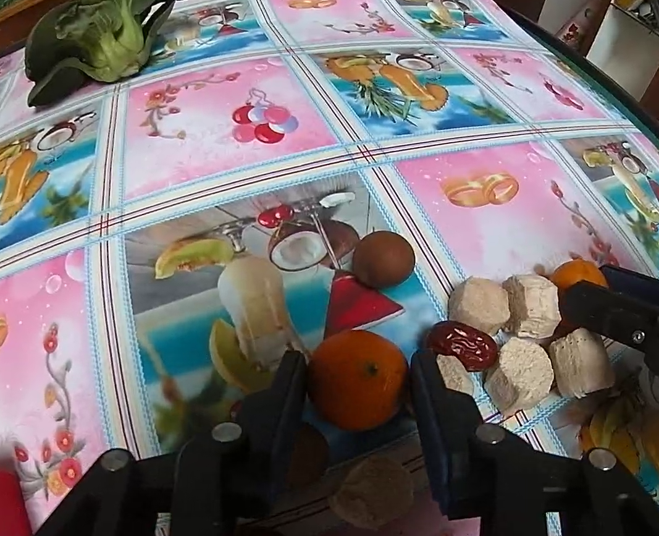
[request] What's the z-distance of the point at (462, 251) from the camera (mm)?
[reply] It's about 175 millimeters away.
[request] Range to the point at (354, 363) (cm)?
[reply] 10.7 centimeters or so.
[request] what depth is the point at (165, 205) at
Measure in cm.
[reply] Depth: 17.8 centimeters.
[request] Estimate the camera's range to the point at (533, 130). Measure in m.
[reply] The depth is 0.243 meters.
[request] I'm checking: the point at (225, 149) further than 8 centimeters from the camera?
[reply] Yes.
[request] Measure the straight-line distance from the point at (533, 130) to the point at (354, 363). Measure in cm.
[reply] I'd say 23.9 centimeters.
